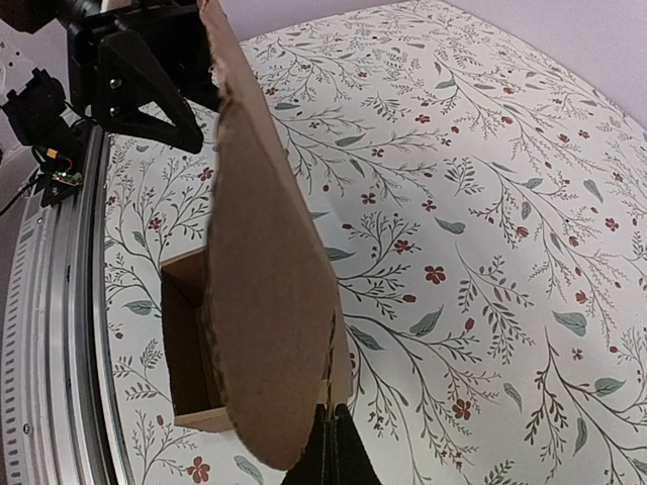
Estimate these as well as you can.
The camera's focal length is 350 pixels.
What's the distance to pixel (462, 178) from the camera position?
About 31.1 cm

Pixel (510, 343) or pixel (531, 241): which one is farther away from the camera?
Pixel (531, 241)

Which is farther out, pixel (312, 94) or pixel (103, 334)?
Pixel (312, 94)

